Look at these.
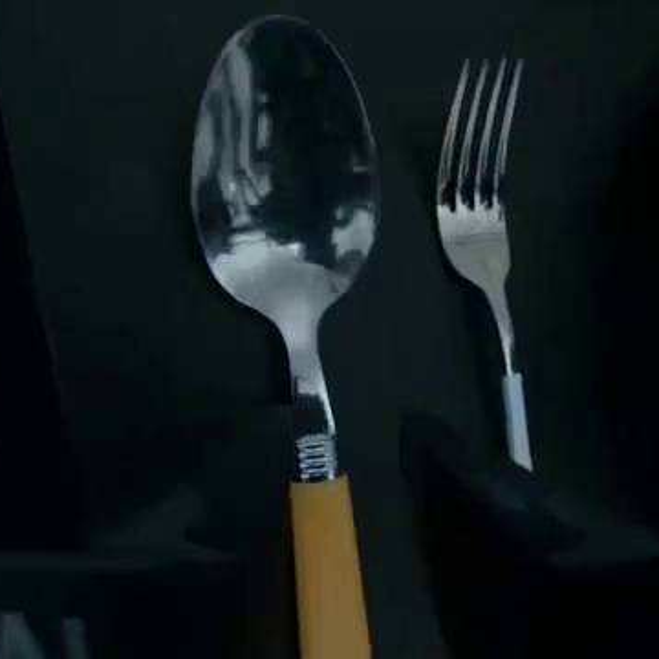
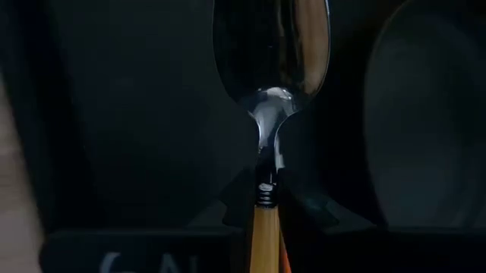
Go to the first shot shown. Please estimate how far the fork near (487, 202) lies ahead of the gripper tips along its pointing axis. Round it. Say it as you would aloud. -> six centimetres
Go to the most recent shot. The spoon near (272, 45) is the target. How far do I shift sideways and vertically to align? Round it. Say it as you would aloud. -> right: zero centimetres and up: six centimetres
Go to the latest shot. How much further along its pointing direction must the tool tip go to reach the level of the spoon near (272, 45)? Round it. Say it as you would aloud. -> one centimetre
